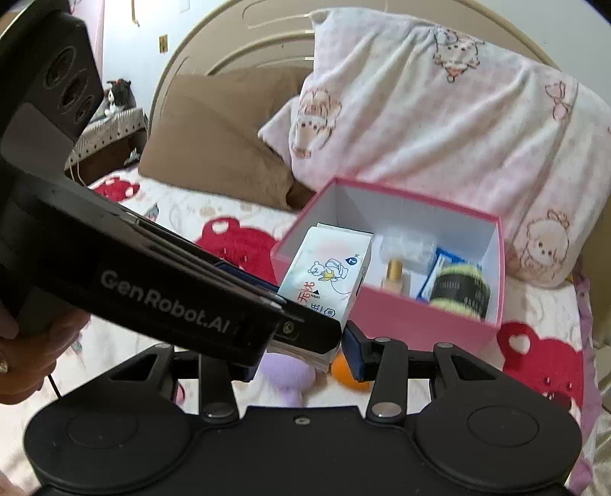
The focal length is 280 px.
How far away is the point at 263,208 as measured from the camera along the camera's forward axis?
0.594 meters

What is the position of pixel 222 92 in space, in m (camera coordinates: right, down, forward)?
(-0.203, -0.441, 0.614)

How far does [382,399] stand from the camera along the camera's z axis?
0.061 m

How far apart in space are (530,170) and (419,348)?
1.084ft

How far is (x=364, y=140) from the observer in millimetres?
459

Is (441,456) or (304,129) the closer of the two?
(441,456)

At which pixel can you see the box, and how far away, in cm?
(420, 324), 29.7 cm

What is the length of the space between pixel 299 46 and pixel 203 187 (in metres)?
0.434

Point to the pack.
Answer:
(328, 275)

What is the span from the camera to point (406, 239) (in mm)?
453

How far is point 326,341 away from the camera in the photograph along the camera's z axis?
0.403ft

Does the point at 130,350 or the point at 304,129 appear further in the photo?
the point at 304,129

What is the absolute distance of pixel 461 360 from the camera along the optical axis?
7.8 centimetres

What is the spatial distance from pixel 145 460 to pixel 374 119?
514mm

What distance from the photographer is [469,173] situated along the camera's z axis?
0.395 m

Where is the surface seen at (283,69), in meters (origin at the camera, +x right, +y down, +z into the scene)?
(-0.044, -0.454, 0.548)

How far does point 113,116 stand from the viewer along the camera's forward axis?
108.4cm

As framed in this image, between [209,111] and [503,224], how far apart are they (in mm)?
703

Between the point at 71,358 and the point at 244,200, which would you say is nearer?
the point at 71,358
